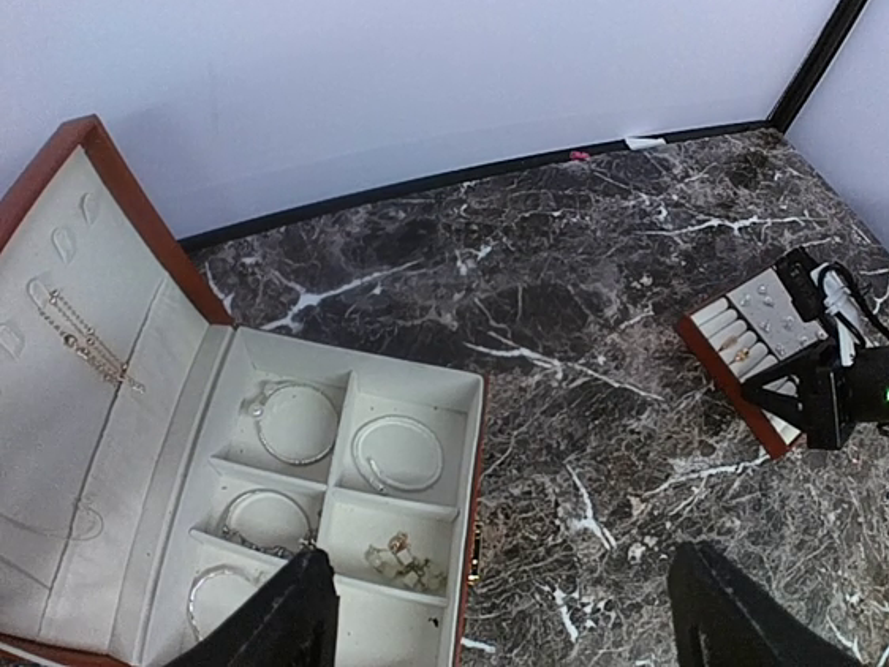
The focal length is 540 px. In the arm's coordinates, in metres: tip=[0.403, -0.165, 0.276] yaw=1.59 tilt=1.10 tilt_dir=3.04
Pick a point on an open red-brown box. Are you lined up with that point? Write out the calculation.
Open red-brown box: pixel (469, 430)
Going straight down, the gripper lands at: (414, 629)
Gap right in the picture ≈ 0.026 m
Gap up in the picture ≈ 0.124 m
Picture right, in the arm's axes = (cos(yaw), sin(yaw)) = (cos(1.59), sin(1.59)) = (-0.019, 1.000)
Picture up, in the arm's axes = (-sin(yaw), cos(yaw)) = (-1.000, -0.019)
Move = gap right × picture right + gap up × picture up = 0.026 × (-0.019, 1.000) + 0.124 × (-1.000, -0.019) = (-0.124, 0.024) m
Goal = tip + move = (0.403, -0.165) + (-0.124, 0.024) = (0.279, -0.141) m
Length of the move = √((-0.124)² + 0.024²) = 0.126 m
Lined up (within 0.02 m)? 0.126 ≥ 0.02, so no
